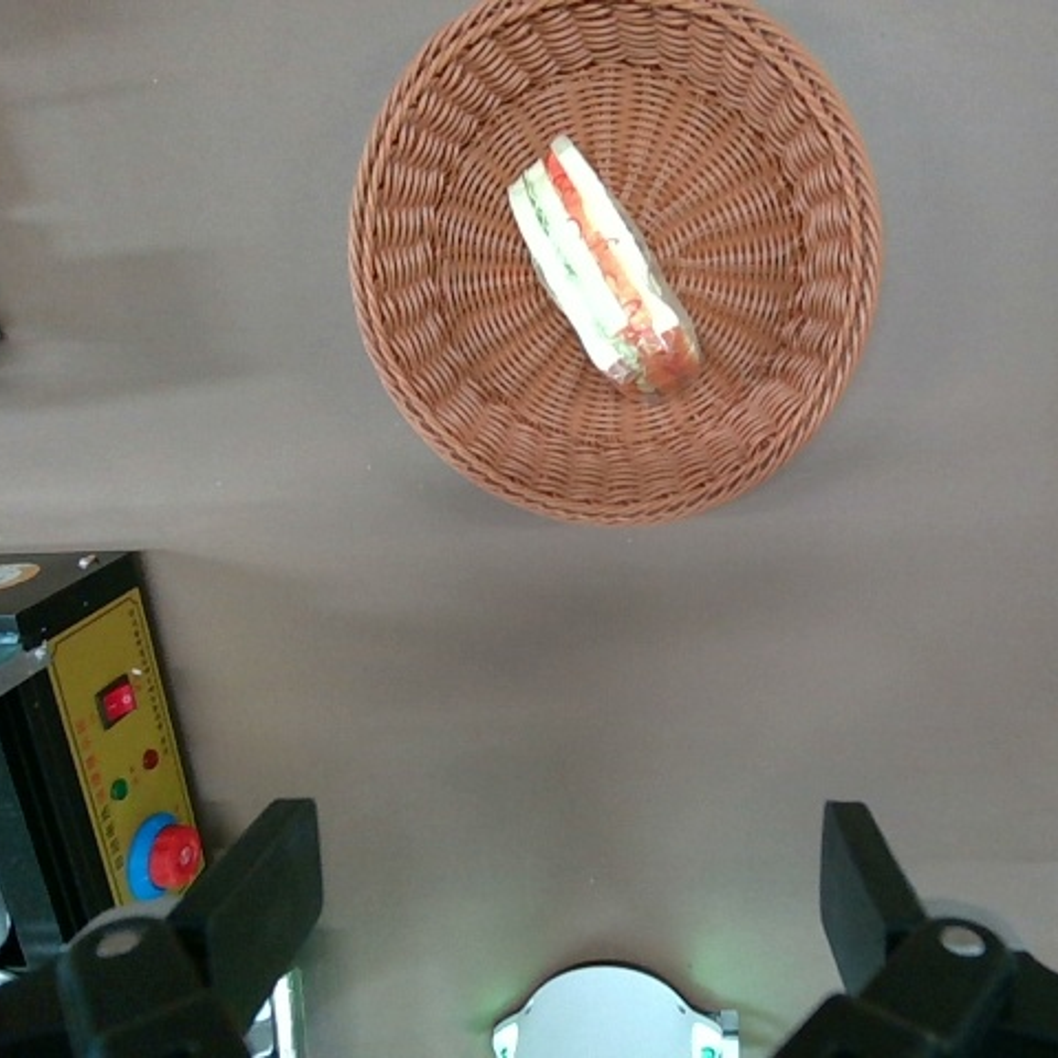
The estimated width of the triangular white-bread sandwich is two inches.
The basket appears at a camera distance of nineteen inches.
